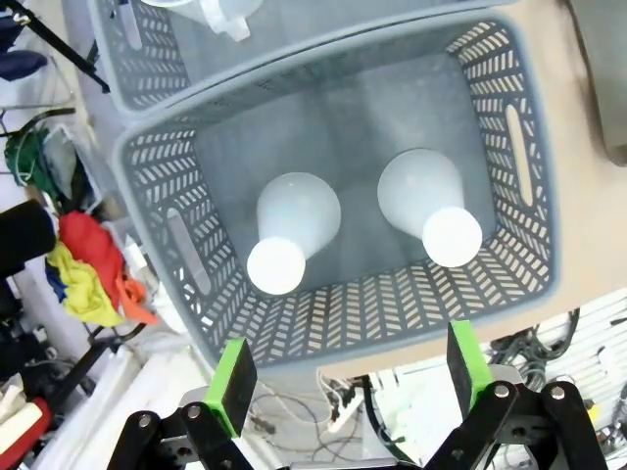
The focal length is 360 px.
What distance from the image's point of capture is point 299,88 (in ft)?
1.009

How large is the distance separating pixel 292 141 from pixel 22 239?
3.746ft

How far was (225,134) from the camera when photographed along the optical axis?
343 millimetres

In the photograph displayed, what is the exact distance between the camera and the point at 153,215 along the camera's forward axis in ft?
0.875

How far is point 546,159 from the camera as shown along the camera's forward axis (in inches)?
8.17

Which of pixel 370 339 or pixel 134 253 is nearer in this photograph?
pixel 370 339

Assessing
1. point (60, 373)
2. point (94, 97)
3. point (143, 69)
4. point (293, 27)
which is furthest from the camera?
point (60, 373)

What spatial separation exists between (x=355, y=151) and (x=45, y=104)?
5.138 ft

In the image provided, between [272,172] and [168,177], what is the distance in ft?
0.342

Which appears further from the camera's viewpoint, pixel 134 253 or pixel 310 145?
pixel 134 253

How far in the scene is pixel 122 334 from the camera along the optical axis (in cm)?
140.2

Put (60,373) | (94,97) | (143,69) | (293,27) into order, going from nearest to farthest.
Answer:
(143,69) < (293,27) < (94,97) < (60,373)

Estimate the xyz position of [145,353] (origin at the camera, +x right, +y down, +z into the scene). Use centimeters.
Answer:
(-86.5, 57.8, 160.8)

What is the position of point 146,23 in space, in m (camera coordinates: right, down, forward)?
(-0.156, -0.201, 0.259)

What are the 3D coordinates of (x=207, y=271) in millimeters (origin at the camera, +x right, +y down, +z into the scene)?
(-102, 30, 325)

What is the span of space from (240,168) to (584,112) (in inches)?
15.13

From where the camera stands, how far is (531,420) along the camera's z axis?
7.7cm

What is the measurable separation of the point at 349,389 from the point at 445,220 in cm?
147.2

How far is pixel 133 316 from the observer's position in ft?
4.307

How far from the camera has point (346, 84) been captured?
1.029ft

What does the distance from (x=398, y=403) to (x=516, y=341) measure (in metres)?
0.246

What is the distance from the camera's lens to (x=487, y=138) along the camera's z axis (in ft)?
1.001

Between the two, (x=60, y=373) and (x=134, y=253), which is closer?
(x=134, y=253)
